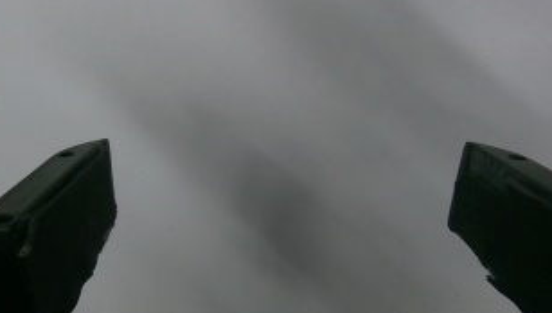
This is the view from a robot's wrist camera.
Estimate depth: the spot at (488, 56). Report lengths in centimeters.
Looks like 15.1 centimeters.
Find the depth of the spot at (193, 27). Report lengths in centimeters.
The spot at (193, 27) sits about 14.7 centimeters away.
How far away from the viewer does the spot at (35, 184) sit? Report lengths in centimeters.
Roughly 6.8 centimeters from the viewpoint.
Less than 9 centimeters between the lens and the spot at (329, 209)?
No.
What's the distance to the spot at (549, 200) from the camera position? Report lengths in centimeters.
7.1 centimeters or so.
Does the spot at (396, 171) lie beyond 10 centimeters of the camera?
Yes.
